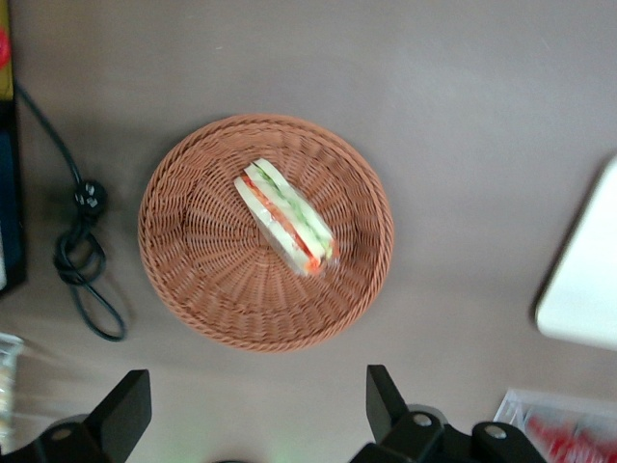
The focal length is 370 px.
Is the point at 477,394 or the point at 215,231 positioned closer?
the point at 215,231

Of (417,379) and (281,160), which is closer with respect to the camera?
(281,160)

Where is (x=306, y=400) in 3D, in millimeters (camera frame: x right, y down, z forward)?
(-8, 255, 579)

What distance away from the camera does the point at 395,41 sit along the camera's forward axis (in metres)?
0.42

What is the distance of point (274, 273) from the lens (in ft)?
1.61

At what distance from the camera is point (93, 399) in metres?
0.56

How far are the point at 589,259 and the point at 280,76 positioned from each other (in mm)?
482

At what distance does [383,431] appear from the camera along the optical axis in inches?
5.04

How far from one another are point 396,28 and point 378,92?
69 mm

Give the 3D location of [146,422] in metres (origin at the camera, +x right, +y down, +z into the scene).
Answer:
(-0.065, 0.073, 0.146)

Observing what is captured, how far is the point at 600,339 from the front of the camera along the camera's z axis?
1.840 feet

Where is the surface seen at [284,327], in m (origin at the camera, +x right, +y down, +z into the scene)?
(-0.035, 0.120, 0.492)

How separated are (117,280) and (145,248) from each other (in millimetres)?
108

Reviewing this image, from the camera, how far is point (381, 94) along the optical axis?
0.44 m

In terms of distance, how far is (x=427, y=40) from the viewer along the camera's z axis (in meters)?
0.42

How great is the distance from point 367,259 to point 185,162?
242mm

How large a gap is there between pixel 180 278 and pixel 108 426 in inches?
14.13

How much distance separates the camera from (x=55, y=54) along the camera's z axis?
0.41 m

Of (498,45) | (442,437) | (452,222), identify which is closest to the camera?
(442,437)

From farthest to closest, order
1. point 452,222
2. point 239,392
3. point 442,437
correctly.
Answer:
1. point 239,392
2. point 452,222
3. point 442,437

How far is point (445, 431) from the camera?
0.364 feet

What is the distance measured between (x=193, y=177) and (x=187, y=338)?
0.778ft

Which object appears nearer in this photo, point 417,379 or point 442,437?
point 442,437
